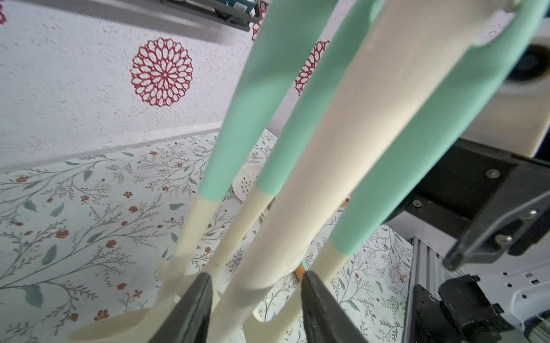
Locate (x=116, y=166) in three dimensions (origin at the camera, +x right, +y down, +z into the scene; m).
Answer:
(-0.362, -0.011, 0.440)

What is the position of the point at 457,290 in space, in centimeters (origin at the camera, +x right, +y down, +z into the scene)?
(34.9, 21.3, 42.0)

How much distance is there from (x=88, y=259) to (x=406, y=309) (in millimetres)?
641

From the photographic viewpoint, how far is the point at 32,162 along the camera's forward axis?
383mm

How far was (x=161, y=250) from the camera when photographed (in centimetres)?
35.7

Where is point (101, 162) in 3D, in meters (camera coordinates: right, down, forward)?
(-0.390, -0.019, 0.431)

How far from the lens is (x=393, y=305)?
0.484 m

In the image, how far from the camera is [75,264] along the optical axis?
0.955ft

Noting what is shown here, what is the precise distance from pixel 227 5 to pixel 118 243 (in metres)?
0.465

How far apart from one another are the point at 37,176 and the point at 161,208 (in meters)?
0.230

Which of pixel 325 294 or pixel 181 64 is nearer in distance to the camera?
pixel 325 294

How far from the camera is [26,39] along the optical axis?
0.293 metres

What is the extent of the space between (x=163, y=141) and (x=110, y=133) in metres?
0.133

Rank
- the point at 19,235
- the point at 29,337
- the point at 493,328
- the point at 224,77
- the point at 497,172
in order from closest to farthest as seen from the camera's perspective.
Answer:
the point at 497,172 < the point at 29,337 < the point at 19,235 < the point at 493,328 < the point at 224,77

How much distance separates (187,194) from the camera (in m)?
0.466

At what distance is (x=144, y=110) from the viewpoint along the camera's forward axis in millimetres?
508

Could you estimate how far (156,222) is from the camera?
0.389 meters

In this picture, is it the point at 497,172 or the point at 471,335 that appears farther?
the point at 471,335

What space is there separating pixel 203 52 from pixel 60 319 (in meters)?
0.578

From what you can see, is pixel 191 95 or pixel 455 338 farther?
pixel 191 95

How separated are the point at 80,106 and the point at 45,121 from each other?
0.063m

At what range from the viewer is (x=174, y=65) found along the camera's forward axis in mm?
504

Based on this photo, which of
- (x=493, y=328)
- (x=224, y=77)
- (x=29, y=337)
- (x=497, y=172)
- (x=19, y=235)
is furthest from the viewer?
(x=224, y=77)
